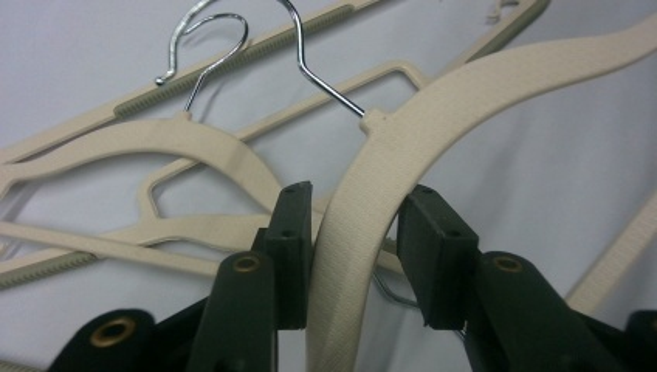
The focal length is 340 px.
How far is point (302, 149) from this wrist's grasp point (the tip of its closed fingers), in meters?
0.066

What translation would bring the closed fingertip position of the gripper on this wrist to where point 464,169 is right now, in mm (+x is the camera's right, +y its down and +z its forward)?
(54, -15, 45)

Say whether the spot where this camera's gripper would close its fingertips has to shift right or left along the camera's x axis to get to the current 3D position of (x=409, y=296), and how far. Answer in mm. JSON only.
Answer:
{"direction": "right", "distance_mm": 23}

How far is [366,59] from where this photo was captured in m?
0.196

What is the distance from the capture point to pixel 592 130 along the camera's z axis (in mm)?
163

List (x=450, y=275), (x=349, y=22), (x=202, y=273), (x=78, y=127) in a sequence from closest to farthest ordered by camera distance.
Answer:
1. (x=450, y=275)
2. (x=202, y=273)
3. (x=78, y=127)
4. (x=349, y=22)

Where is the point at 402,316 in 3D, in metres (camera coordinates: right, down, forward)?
(0.029, 0.051, 0.131)

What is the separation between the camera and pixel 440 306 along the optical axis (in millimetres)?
75

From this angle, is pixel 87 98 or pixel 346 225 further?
pixel 87 98

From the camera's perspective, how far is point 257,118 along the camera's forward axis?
18.1 cm

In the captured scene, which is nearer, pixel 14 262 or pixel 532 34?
pixel 14 262

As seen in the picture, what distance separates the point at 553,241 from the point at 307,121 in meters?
0.126

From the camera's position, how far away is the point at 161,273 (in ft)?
0.480

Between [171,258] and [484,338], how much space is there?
12.9cm

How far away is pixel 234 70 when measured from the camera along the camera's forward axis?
199 mm

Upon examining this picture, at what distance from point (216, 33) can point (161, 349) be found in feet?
0.679

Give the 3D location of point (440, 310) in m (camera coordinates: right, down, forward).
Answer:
(0.025, 0.028, 0.076)

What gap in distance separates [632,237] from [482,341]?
11.9 cm

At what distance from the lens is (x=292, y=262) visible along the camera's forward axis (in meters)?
0.075

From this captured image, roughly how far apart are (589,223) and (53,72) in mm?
308

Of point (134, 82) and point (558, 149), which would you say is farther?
point (134, 82)

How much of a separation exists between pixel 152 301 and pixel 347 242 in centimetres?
10.2

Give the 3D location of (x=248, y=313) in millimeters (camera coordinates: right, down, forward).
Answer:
(-14, 22, 57)

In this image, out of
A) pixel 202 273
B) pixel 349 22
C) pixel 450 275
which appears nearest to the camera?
pixel 450 275

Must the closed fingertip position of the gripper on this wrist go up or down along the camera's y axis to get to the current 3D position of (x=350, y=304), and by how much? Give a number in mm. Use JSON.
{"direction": "down", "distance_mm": 22}

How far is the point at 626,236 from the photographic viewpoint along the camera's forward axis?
0.136 meters

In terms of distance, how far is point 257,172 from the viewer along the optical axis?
6.16 inches
